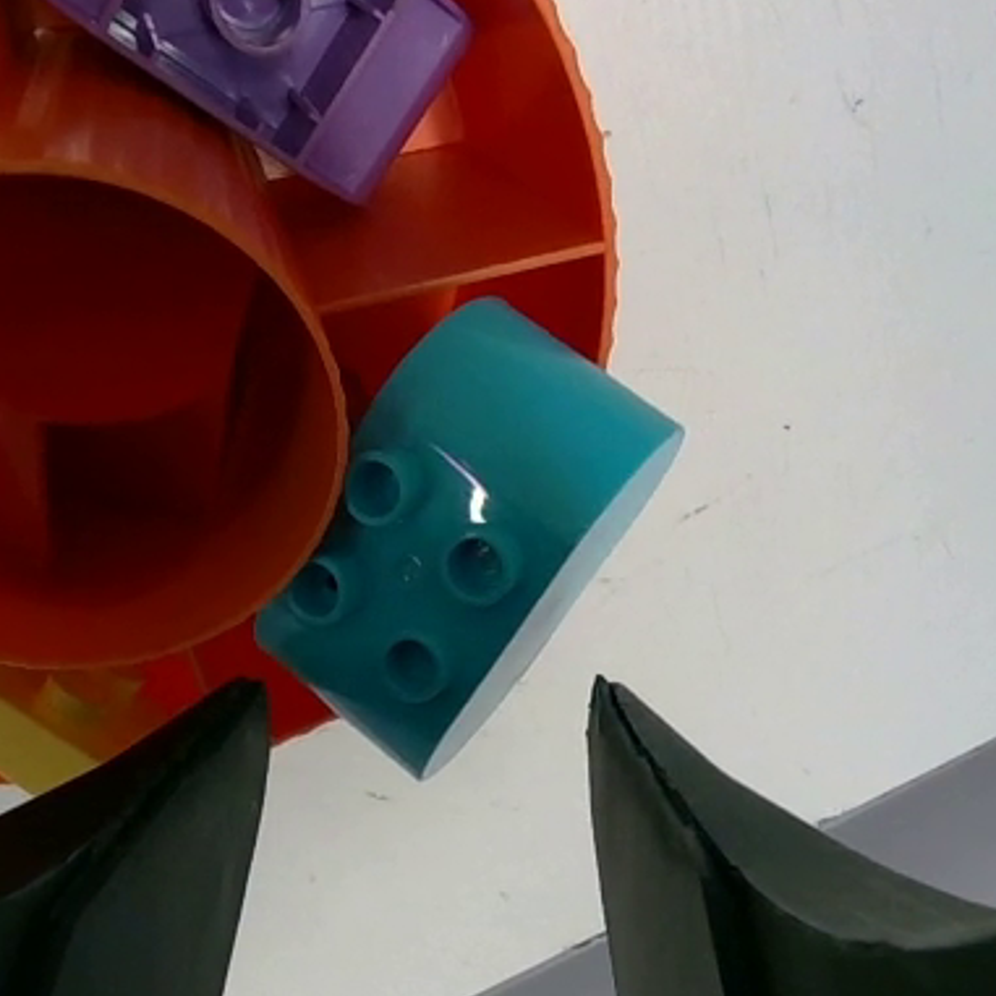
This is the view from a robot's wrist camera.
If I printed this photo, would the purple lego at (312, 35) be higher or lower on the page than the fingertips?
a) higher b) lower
a
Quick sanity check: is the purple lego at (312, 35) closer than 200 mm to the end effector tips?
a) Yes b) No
a
